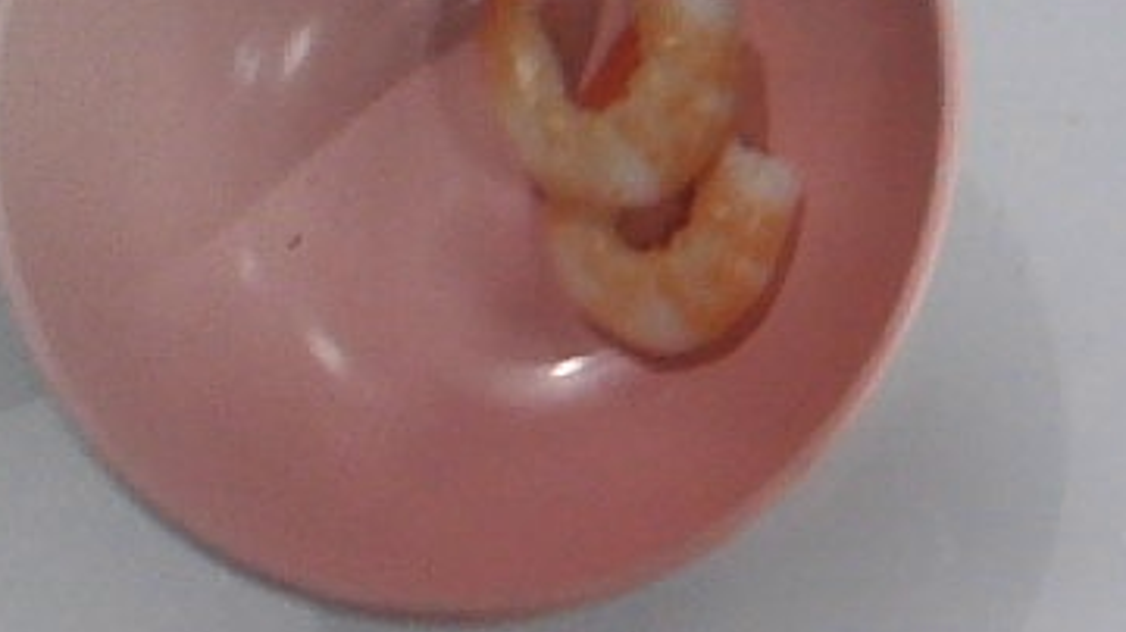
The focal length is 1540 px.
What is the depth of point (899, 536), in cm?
26.9
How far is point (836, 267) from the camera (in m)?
0.235
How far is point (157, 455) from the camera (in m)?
0.221
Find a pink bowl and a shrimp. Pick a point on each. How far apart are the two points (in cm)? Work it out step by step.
Pink bowl: pixel (264, 208), depth ≈ 25.6 cm
Shrimp: pixel (667, 301), depth ≈ 25.3 cm
Offset across the image ≈ 6.9 cm
Depth offset = 25.6 - 25.3 = 0.3 cm
Total distance = √(offset across the image² + depth offset²) = √(6.9² + 0.3²) = 6.9 cm
